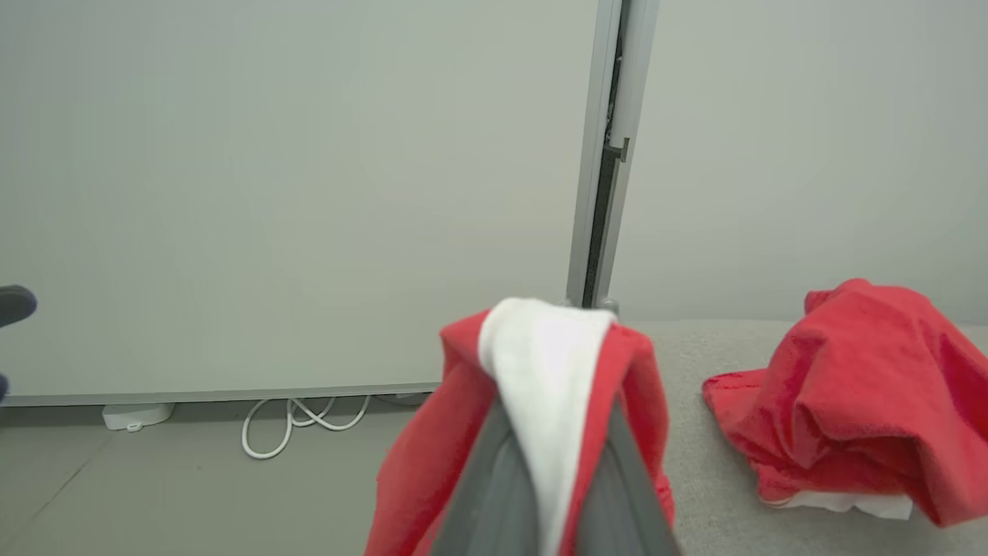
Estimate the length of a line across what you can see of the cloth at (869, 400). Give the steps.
Actual span ≈ 11.2 cm
Edge pixels: (857, 493), (885, 287)
Span in the image = √((885 - 857)² + (493 - 287)²) = 208 px
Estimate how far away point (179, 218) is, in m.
0.58
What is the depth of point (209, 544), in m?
0.57
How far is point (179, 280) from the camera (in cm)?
61.4
